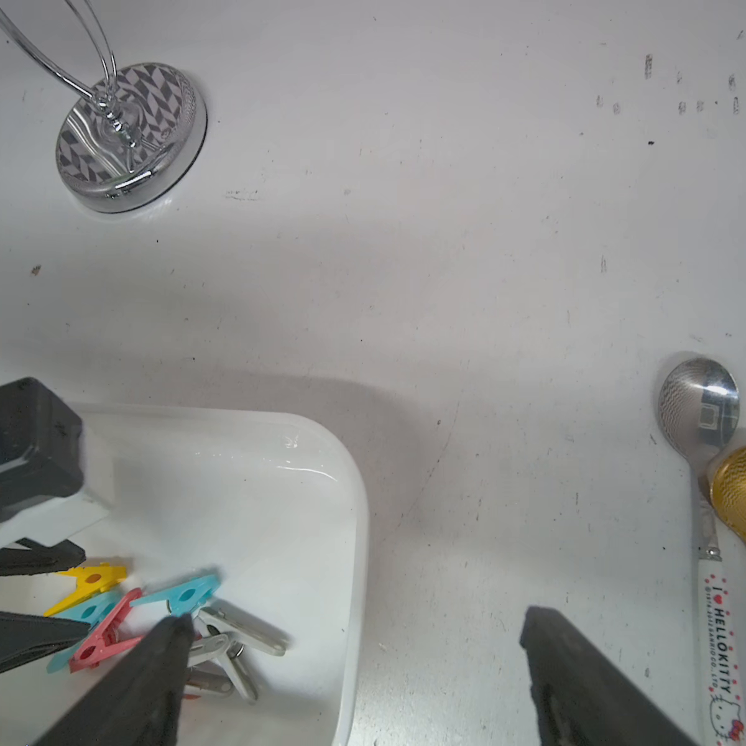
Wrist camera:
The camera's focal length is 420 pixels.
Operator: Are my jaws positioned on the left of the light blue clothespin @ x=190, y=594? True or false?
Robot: false
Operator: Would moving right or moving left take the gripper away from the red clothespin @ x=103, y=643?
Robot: right
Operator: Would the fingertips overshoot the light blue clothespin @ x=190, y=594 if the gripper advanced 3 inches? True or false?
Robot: false
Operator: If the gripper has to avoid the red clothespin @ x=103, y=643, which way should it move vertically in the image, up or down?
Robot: up
